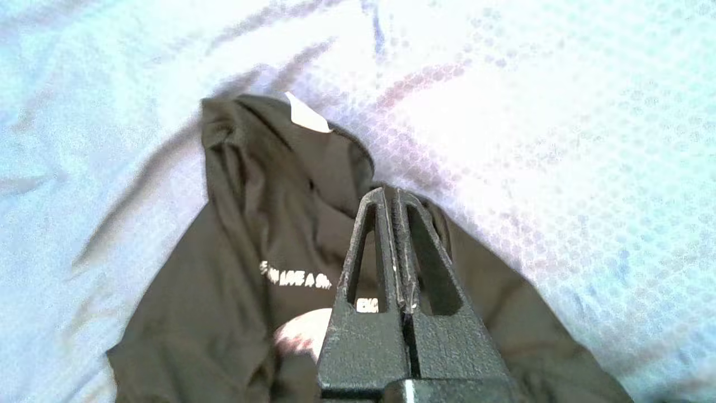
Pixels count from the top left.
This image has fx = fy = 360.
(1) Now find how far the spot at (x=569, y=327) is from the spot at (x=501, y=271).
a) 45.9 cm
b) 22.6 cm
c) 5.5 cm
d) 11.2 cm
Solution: c
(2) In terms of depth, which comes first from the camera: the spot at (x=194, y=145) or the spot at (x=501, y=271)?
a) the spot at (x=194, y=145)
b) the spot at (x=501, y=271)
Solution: b
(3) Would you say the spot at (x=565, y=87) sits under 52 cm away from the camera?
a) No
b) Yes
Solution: b
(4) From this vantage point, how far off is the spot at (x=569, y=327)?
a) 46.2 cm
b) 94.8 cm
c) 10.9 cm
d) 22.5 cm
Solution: d
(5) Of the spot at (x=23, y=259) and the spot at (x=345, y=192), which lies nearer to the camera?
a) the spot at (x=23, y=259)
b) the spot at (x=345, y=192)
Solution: b
